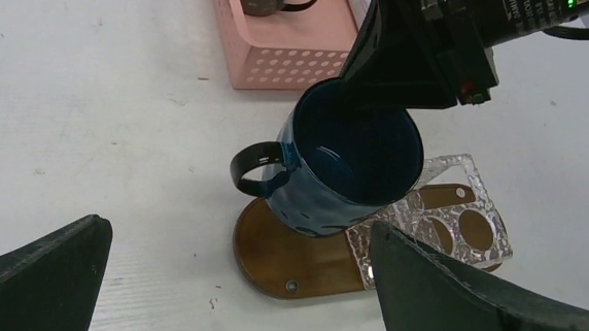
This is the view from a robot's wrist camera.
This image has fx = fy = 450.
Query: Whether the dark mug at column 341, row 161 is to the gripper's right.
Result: yes
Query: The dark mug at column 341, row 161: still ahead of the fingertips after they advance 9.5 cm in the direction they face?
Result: yes
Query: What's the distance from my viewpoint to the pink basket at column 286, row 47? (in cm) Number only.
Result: 42.8
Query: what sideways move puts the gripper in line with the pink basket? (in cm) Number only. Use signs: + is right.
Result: 3.5
